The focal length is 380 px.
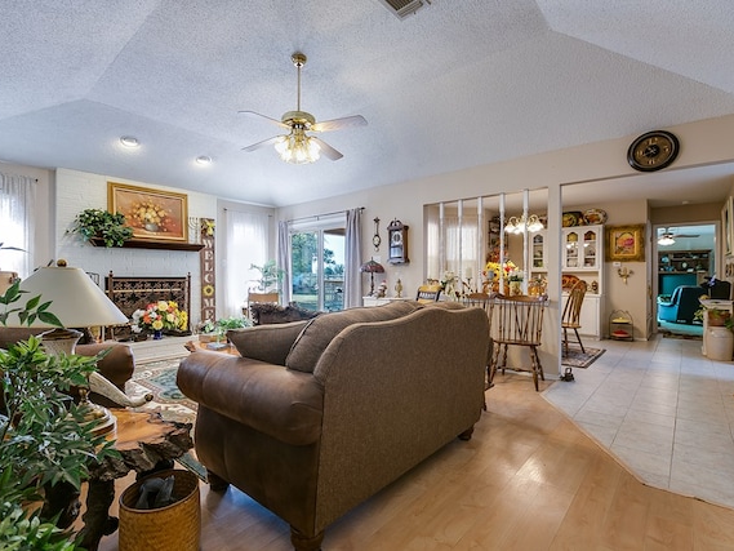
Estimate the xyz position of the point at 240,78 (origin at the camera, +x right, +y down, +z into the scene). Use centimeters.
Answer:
(-126, -196, 370)

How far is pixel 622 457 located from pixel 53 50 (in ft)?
16.8

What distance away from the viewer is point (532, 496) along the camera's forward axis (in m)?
2.04

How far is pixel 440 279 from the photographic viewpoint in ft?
17.6

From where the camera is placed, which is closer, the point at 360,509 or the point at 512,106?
the point at 360,509

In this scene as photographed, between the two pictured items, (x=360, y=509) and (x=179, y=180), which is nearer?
(x=360, y=509)

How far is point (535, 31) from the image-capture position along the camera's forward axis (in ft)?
10.5

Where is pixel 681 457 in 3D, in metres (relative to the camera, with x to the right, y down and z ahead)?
(2.01, 1.17, 2.50)

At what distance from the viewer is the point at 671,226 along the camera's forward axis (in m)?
7.35

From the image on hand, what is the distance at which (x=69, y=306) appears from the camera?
137 centimetres

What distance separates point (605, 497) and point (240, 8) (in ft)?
12.9

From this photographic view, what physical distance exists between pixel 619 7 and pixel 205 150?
489 cm

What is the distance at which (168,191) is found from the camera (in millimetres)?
5908

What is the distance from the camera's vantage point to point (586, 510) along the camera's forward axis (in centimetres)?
193

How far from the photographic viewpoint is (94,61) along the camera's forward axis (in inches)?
128

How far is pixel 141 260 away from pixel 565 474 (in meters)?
5.91

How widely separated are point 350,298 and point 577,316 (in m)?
3.38

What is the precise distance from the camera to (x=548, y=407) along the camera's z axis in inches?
134

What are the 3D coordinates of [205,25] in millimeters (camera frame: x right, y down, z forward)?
(-1293, -1998, 2957)

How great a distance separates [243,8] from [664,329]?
30.8 ft

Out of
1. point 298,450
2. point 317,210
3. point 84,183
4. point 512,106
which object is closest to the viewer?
point 298,450

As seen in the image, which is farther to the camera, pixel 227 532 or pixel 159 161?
pixel 159 161

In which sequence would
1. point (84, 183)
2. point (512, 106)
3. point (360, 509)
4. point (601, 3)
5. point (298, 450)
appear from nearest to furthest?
1. point (298, 450)
2. point (360, 509)
3. point (601, 3)
4. point (512, 106)
5. point (84, 183)
